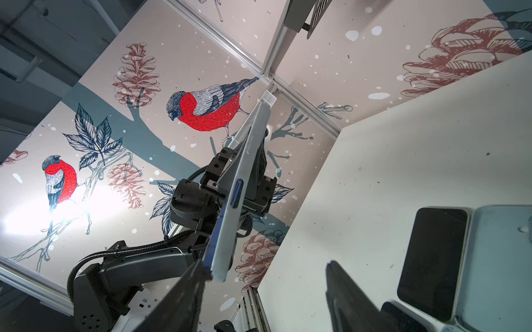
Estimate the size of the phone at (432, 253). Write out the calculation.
Actual span ≈ 14.5 cm
Opposite edges: (423, 310), (441, 208)
Apparent span = √((441 - 423)² + (310 - 208)²) = 104 px
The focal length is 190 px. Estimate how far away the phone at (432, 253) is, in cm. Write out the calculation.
Depth = focal length · actual span / apparent span = 190 · 14.5 / 104 = 26.5 cm
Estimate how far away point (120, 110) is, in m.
0.696
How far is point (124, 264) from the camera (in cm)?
32.5
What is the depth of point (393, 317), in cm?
27.6
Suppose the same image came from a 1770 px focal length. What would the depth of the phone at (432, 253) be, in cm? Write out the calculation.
Depth = focal length · actual span / apparent span = 1770 · 14.5 / 104 = 246.8 cm
